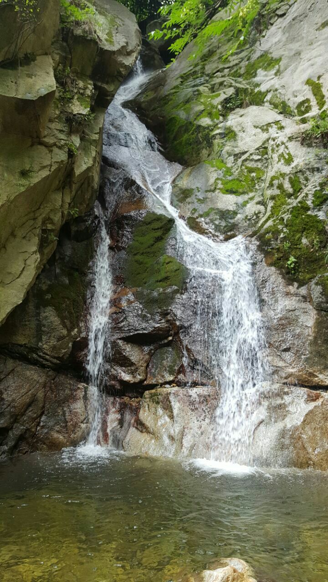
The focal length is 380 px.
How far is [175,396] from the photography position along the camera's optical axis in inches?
271

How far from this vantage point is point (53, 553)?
3105mm

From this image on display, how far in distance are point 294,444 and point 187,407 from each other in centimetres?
187

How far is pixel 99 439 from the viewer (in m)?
7.11

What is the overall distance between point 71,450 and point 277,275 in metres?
5.17

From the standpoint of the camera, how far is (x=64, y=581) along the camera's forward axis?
272 cm

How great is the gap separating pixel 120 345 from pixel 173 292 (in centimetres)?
154

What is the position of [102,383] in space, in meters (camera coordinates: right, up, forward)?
(-1.24, -1.87, 7.64)

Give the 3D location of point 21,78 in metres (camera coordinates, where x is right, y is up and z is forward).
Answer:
(-2.24, 3.34, 5.96)

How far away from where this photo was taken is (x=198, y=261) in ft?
27.6

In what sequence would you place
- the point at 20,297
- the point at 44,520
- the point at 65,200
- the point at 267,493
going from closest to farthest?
the point at 44,520 < the point at 267,493 < the point at 20,297 < the point at 65,200

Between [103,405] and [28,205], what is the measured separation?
3998 millimetres

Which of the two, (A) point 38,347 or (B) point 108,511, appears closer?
(B) point 108,511

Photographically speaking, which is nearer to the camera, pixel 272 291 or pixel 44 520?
pixel 44 520

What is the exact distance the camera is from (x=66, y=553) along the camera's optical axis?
3.11 meters

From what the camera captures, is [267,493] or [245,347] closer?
[267,493]

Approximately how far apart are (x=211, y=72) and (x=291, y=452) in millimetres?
12242

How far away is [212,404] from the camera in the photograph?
6.72m

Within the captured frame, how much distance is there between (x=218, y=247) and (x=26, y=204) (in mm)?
4358

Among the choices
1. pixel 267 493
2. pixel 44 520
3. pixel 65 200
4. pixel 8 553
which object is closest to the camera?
pixel 8 553

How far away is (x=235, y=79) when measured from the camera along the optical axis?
12.1 metres

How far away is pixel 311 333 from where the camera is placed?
22.5 feet

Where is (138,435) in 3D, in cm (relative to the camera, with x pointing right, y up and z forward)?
(-45, -257, 676)
